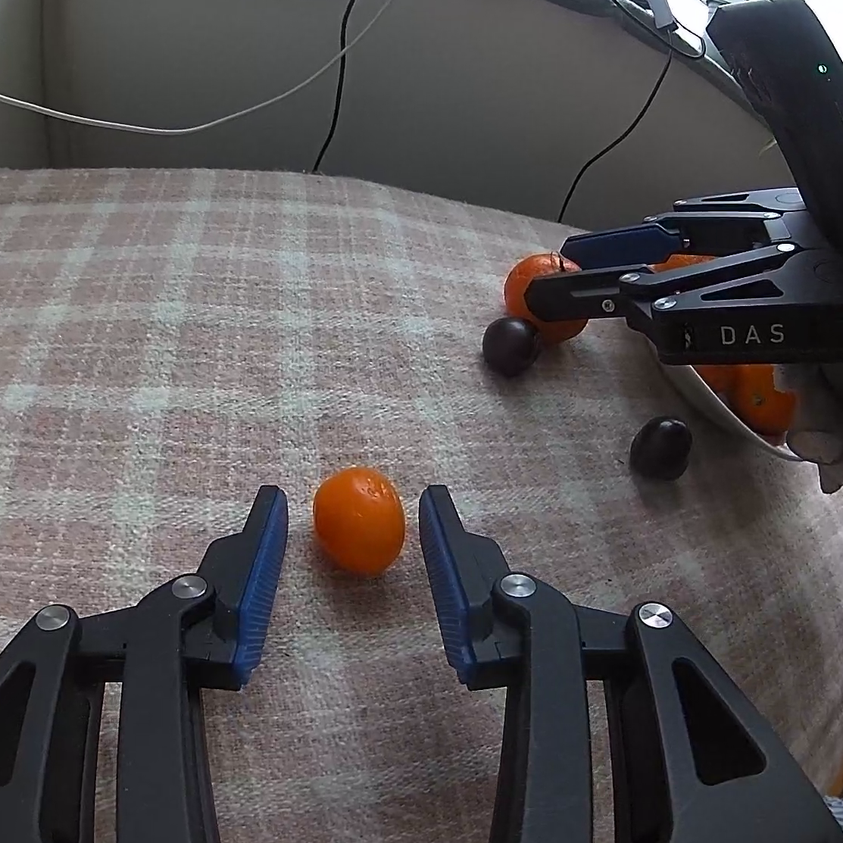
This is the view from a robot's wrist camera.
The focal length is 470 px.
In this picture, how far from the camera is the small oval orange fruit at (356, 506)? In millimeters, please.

112 millimeters or so.

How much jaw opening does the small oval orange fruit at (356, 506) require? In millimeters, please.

Approximately 24 millimeters.

